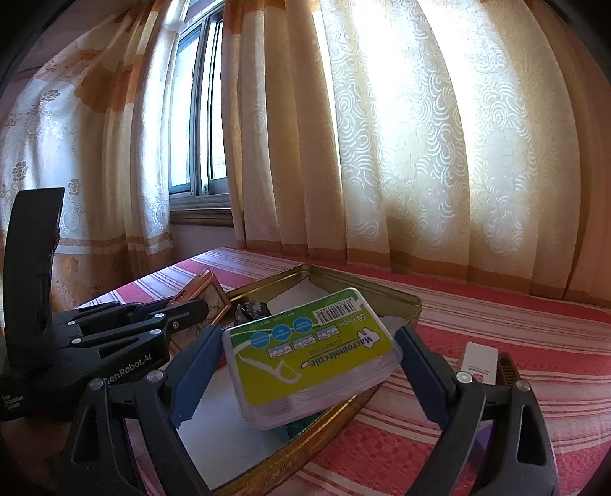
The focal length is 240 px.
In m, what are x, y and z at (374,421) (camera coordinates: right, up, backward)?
(0.055, -0.133, -0.158)

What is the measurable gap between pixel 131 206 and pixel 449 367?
3.589 ft

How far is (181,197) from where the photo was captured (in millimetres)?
877

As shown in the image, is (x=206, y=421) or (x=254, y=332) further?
(x=206, y=421)

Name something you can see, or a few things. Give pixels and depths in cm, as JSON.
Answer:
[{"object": "green label", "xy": [311, 353], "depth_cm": 9.8}, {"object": "clock", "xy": [208, 300], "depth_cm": 18.2}, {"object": "white box", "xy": [479, 361], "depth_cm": 17.1}]

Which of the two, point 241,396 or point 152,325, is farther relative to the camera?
point 152,325

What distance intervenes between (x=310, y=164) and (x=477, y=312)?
0.41 m

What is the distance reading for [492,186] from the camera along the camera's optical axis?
0.990ft

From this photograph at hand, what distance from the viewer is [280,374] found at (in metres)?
0.09

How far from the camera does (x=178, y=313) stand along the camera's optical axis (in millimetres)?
144

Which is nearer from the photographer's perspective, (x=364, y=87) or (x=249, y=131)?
(x=364, y=87)

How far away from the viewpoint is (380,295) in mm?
291

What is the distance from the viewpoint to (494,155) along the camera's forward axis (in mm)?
278

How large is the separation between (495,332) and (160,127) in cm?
116.1

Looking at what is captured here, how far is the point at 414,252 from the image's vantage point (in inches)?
16.87

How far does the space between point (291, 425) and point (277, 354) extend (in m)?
0.08

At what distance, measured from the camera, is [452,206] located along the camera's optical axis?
34.2 cm

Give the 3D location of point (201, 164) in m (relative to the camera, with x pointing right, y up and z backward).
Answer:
(-0.427, 0.397, -0.811)
